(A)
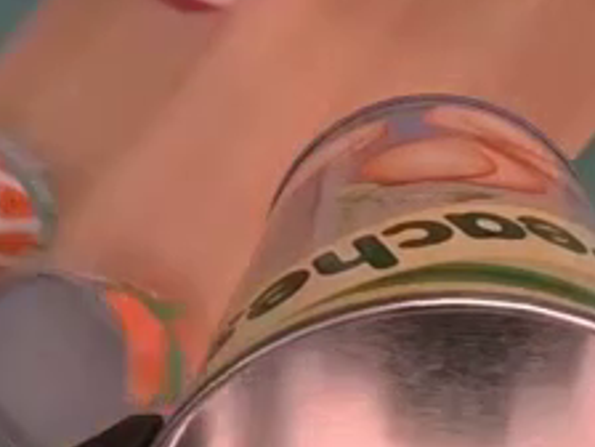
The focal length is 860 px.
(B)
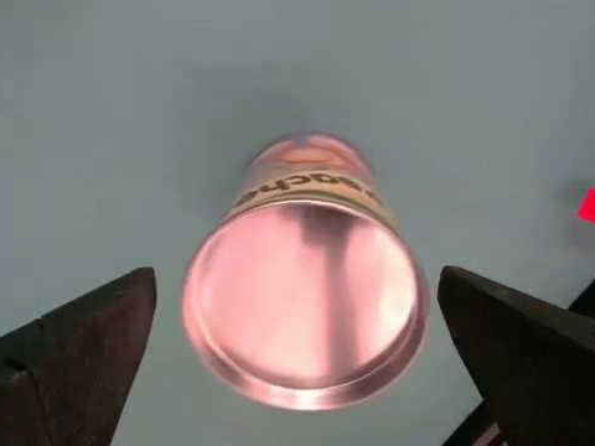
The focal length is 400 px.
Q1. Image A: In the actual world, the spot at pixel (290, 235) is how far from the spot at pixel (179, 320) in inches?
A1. ~8.9 inches

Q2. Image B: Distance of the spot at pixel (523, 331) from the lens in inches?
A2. ~3.2 inches

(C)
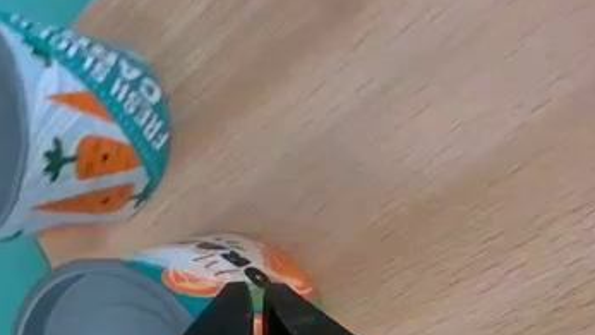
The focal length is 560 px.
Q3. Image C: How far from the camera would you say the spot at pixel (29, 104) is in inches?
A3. ~5.0 inches

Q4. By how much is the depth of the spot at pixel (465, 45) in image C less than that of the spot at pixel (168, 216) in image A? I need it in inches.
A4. 7.9 inches

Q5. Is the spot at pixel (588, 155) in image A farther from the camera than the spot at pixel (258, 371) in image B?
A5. Yes

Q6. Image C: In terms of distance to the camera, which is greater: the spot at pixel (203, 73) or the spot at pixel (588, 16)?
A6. The spot at pixel (203, 73)

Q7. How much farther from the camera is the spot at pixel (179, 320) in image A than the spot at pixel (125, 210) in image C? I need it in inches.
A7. 6.2 inches

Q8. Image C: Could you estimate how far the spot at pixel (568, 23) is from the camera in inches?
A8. ~5.5 inches

